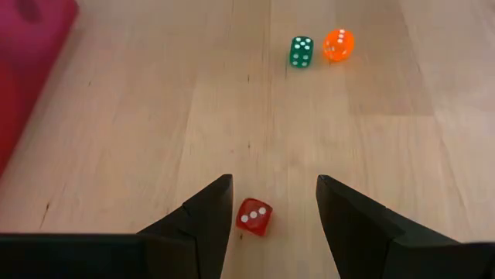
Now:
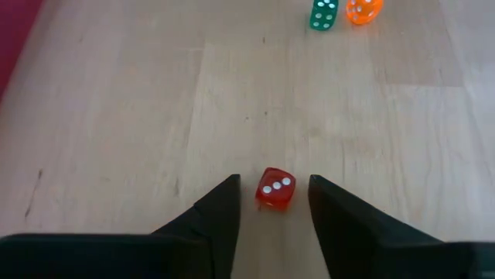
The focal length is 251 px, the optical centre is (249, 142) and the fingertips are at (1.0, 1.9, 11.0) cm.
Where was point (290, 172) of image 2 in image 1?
[268, 201]
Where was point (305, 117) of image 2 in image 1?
[285, 148]
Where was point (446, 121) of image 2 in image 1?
[418, 148]
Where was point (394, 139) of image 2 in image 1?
[368, 166]
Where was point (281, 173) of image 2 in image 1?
[258, 203]
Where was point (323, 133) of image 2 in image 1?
[301, 163]
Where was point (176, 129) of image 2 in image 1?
[168, 162]
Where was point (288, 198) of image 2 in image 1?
[264, 225]
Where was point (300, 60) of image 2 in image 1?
[281, 95]
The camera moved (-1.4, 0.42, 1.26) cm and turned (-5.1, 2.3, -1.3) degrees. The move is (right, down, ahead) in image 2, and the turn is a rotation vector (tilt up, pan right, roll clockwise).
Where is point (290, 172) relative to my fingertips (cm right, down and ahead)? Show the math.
In image 1: (268, 201)
Lens distortion: small
Without the rotation = (268, 201) rotated by (5.1, -2.3, 1.3) degrees = (257, 178)
Disparity in x = 257 − 290 = -33 px
Pixels from centre = 257 − 249 = 8 px
Depth = (focal length × move right − pixels from centre × move ahead) / disparity = (251 × (-1.4) − 8 × 1.26) / (-33) = (-351.4 − 10.08) / (-33) = -361.48 / (-33) = 11.0 cm
Right of the camera = (x − centre x) × depth / focal length = (290 − 249) × 11.0 / 251 = 1.8 cm
Down from the camera = (y − centre y) × depth / focal length = (172 − 142) × 11.0 / 251 = 1.3 cm
From the fingertips = (right, down, depth) − fingertips = (1.8, 1.3, 11.0) − (1.0, 1.9, 11.0) = (0.8, -0.6, 0.0) cm
Is that point where the fingertips would close? yes
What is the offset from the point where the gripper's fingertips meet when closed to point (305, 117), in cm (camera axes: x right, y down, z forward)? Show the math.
In image 1: (285, 148)
Lens distortion: small
Without the rotation = (285, 148) rotated by (5.1, -2.3, 1.3) degrees = (275, 126)
Disparity in x = 275 − 305 = -30 px
Pixels from centre = 275 − 249 = 26 px
Depth = (focal length × move right − pixels from centre × move ahead) / disparity = (251 × (-1.4) − 26 × 1.26) / (-30) = (-351.4 − 32.76) / (-30) = -384.16 / (-30) = 12.8 cm
Right of the camera = (x − centre x) × depth / focal length = (305 − 249) × 12.8 / 251 = 2.9 cm
Down from the camera = (y − centre y) × depth / focal length = (117 − 142) × 12.8 / 251 = -1.3 cm
From the fingertips = (right, down, depth) − fingertips = (2.9, -1.3, 12.8) − (1.0, 1.9, 11.0) = (1.9, -3.2, 1.8) cm
Is that point where the fingertips would close? no
